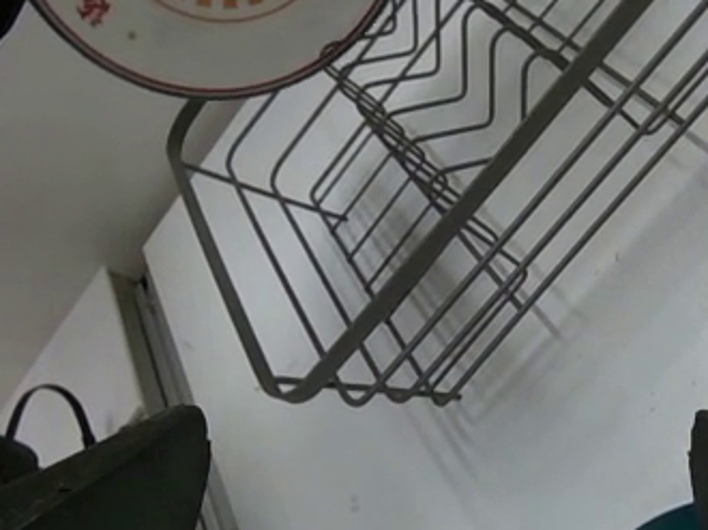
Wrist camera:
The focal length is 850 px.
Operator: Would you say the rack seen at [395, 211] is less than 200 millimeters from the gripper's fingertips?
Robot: No
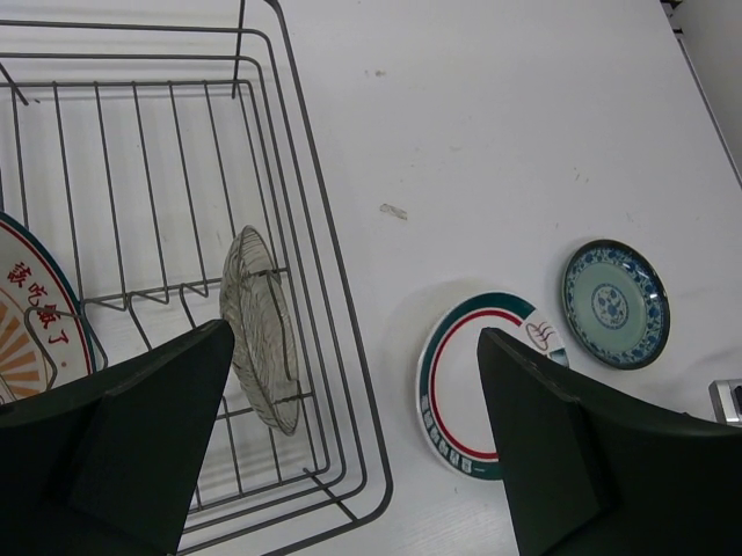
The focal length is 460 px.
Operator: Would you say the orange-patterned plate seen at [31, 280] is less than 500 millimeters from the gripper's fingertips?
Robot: Yes
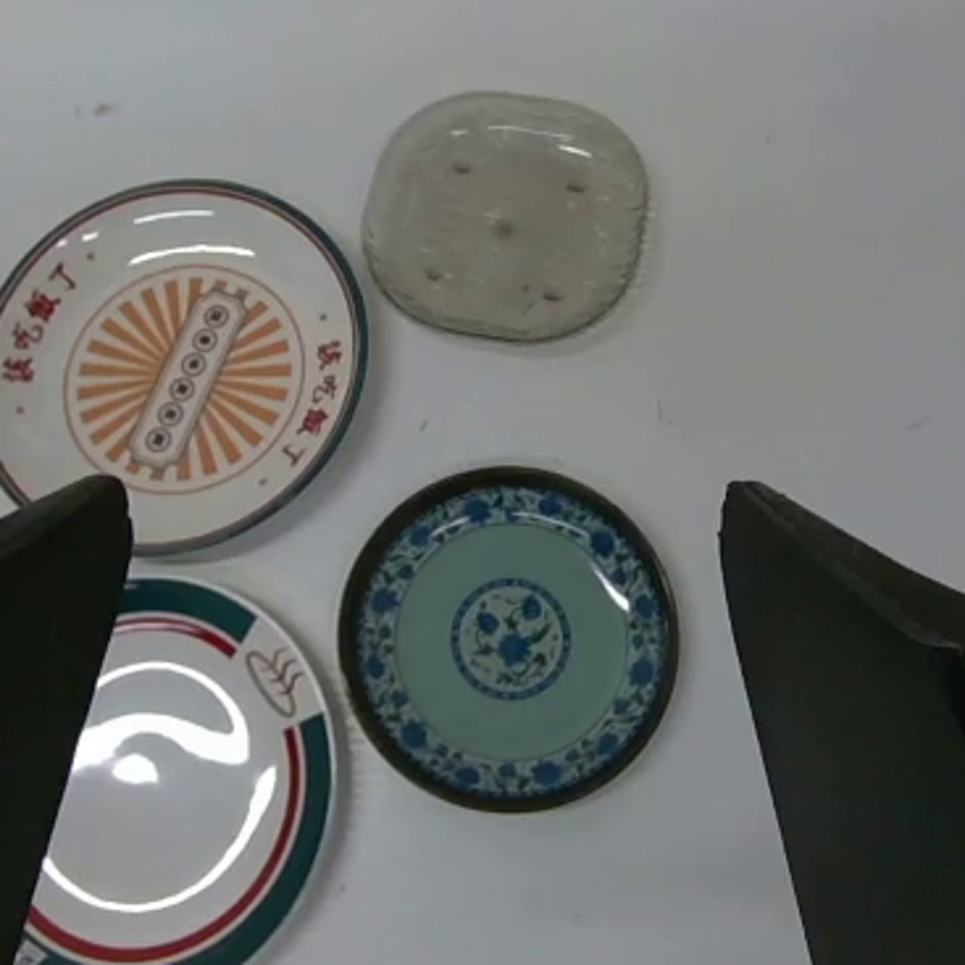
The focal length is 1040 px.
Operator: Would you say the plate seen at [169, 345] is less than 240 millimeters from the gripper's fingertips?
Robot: No
